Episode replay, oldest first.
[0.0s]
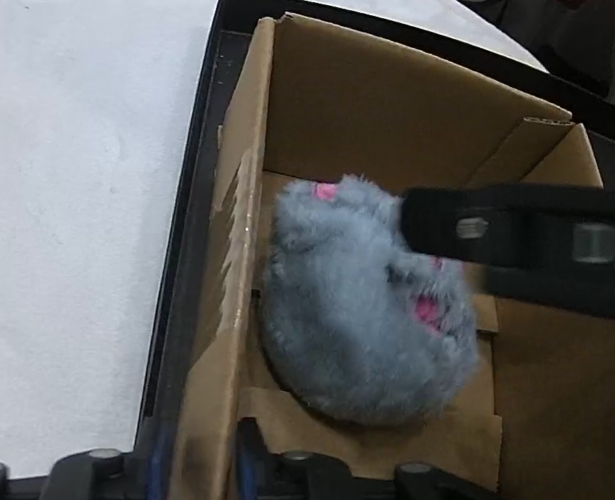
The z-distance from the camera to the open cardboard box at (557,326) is 8.2 inches.
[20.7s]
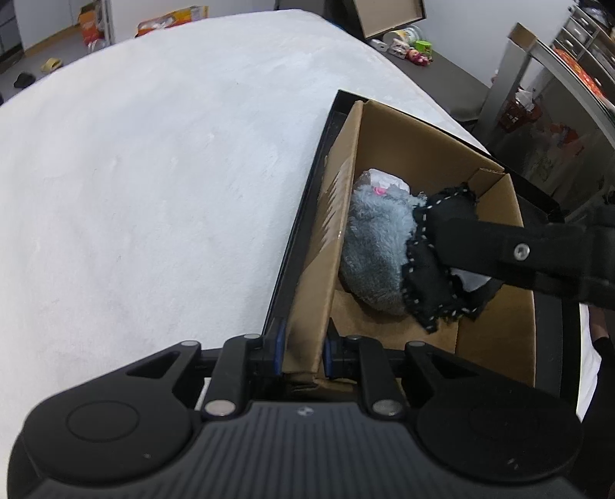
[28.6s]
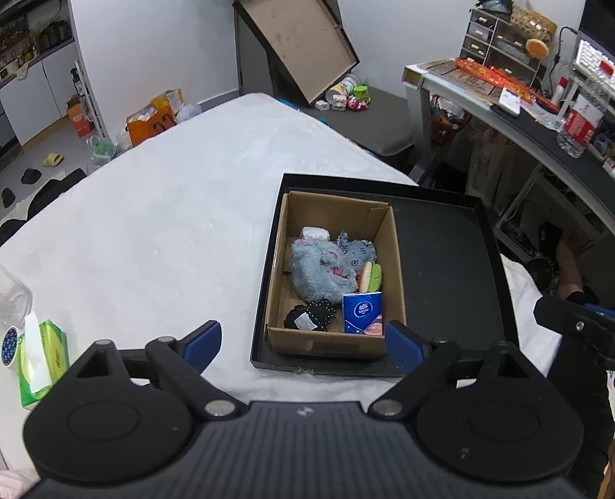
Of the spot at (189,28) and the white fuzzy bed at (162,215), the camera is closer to the white fuzzy bed at (162,215).
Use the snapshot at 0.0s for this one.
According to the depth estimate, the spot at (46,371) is 7.5 inches from the camera.
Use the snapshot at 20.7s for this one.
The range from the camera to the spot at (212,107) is 11.1 inches.
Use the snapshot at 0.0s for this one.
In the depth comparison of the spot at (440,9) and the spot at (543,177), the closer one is the spot at (543,177).
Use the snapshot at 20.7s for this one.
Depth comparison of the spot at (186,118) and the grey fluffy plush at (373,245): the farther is the spot at (186,118).
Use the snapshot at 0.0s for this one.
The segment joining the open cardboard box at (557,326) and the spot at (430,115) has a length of 4.0 inches.
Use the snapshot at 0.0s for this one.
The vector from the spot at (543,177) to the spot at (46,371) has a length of 9.1 inches.
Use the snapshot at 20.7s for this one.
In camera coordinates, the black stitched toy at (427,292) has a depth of 6.0 inches.
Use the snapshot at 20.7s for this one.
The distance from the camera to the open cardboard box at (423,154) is 8.1 inches.
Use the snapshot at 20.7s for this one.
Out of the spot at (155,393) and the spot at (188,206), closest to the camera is the spot at (155,393).
